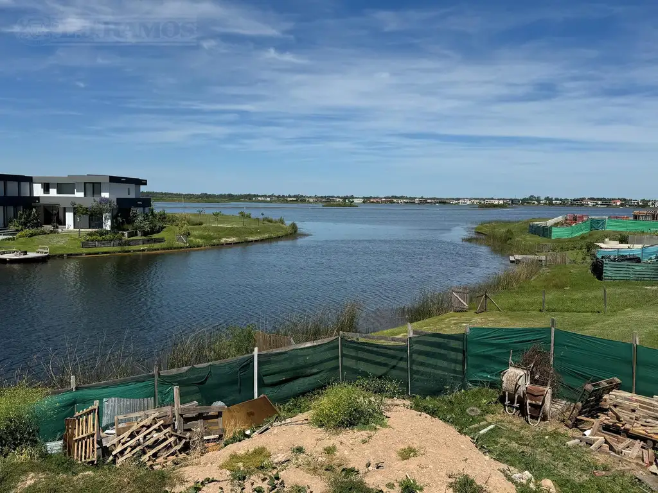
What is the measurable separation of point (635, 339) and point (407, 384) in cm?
558

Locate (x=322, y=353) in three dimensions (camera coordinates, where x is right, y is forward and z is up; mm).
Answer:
(-165, 14312, -2889)

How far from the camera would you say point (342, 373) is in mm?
14477

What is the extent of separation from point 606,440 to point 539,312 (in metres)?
15.2

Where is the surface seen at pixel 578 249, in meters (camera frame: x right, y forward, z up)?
(25.05, 53.19, -0.29)

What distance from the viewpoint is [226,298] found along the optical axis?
35406mm

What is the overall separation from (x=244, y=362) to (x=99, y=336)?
15.5 meters

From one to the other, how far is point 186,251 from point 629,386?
5495 cm

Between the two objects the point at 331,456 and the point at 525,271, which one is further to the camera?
the point at 525,271

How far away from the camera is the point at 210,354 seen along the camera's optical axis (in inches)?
779

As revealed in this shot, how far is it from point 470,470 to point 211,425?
19.2 ft

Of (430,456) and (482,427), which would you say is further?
(482,427)

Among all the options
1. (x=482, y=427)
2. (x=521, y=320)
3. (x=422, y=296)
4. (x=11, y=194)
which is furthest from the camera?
(x=11, y=194)

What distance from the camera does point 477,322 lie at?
23.3 metres

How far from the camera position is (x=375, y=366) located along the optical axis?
47.1 ft

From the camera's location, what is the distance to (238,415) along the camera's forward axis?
12.3m

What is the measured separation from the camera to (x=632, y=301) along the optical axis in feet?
84.5

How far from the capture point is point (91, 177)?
210 feet

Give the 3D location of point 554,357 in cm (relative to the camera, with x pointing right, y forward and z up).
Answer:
(570, 1342, -281)

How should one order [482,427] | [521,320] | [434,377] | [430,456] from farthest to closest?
[521,320] → [434,377] → [482,427] → [430,456]

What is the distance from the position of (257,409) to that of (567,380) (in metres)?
7.70

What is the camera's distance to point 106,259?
2108 inches

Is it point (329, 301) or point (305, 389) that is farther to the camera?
point (329, 301)
